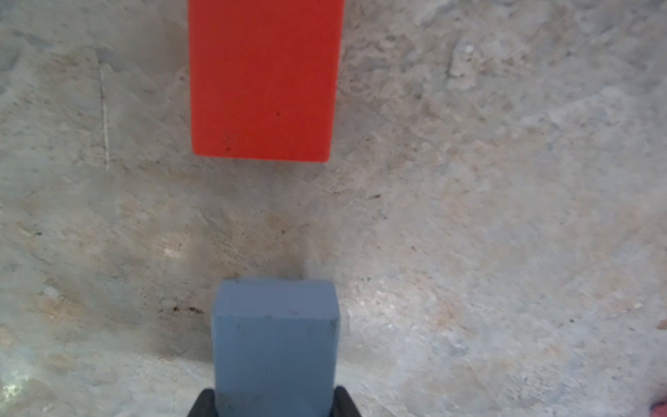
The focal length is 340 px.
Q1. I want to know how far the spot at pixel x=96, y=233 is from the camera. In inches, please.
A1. About 3.2 inches.

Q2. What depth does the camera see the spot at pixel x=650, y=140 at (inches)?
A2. Looks like 3.9 inches.

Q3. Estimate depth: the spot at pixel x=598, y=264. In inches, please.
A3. Roughly 4.3 inches from the viewpoint.

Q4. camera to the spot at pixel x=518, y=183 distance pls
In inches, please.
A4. Close to 3.8 inches.

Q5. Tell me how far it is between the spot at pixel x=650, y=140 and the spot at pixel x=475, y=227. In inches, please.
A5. My estimate is 1.7 inches.

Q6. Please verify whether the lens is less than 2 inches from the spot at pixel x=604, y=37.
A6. No

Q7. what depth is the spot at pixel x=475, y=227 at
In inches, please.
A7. That's 3.9 inches.

